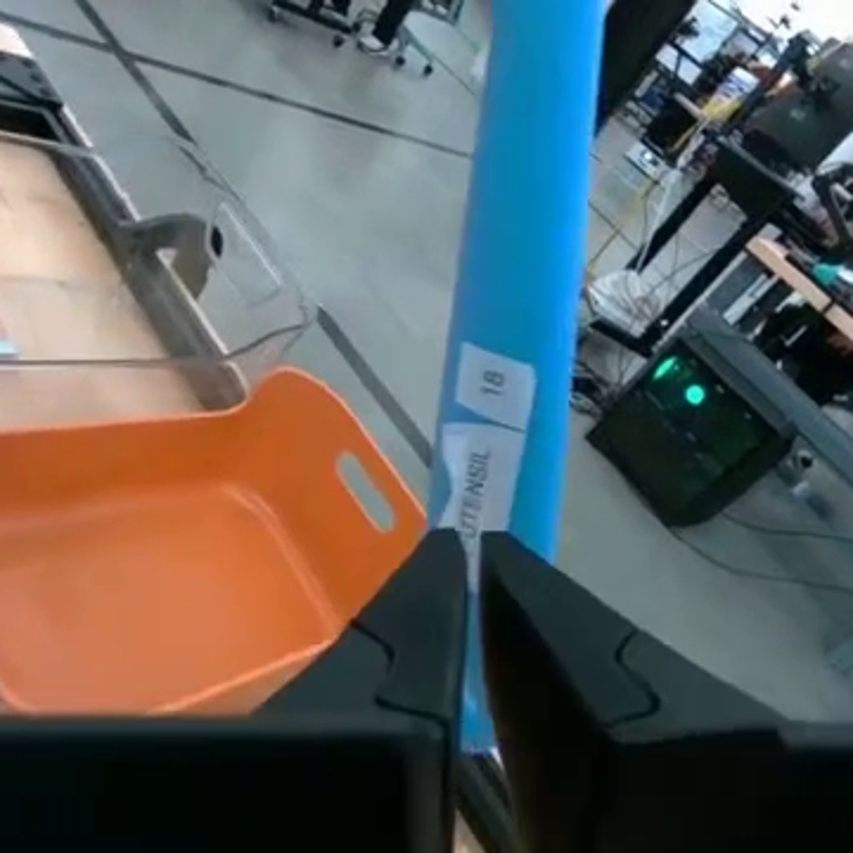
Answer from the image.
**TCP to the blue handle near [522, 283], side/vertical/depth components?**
4 mm right; 40 mm up; 4 mm back

